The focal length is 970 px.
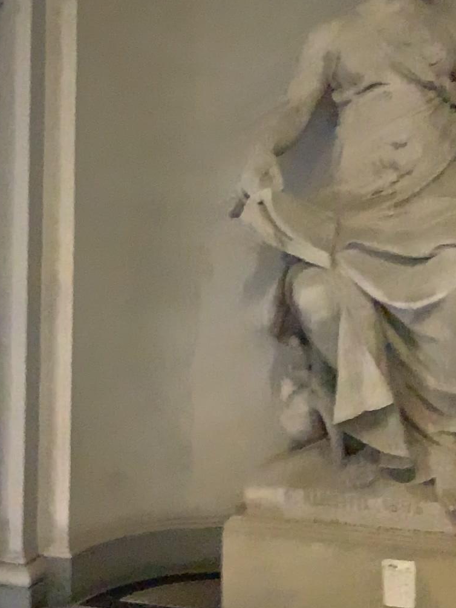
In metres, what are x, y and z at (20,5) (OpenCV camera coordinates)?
(-1.06, -1.53, 4.78)

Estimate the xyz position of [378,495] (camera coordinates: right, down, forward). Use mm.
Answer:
(696, 882, 4648)

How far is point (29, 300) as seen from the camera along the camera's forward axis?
16.0ft

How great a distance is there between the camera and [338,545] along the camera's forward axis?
4.60 m

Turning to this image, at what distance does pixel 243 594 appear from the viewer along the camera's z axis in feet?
15.4

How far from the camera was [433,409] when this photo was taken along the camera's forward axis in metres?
4.53

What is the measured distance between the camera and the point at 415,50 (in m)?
4.97

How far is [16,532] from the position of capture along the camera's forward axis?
4839mm

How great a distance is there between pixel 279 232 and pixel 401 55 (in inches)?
48.0

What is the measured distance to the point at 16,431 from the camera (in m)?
4.84

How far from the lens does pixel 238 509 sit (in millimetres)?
4827

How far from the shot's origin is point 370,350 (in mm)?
4433

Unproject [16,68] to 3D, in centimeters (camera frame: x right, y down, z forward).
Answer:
(-107, -119, 478)
